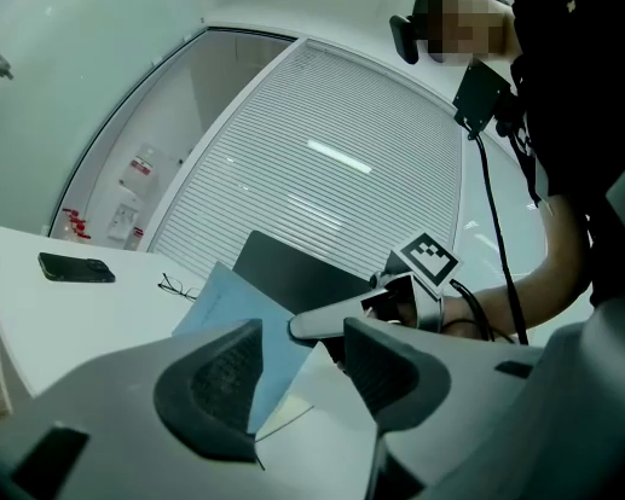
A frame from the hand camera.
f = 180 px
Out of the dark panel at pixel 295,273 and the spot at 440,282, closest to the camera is the spot at 440,282.
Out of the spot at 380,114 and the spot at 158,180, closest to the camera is the spot at 380,114.
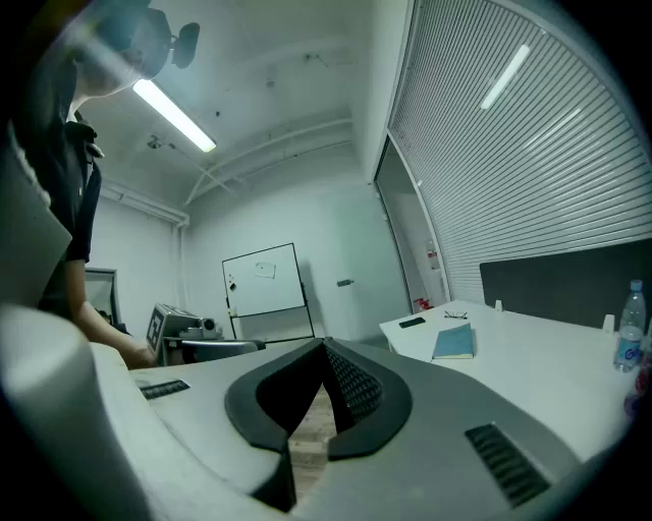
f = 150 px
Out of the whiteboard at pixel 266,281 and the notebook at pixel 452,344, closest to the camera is the notebook.
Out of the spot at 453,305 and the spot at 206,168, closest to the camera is the spot at 453,305.
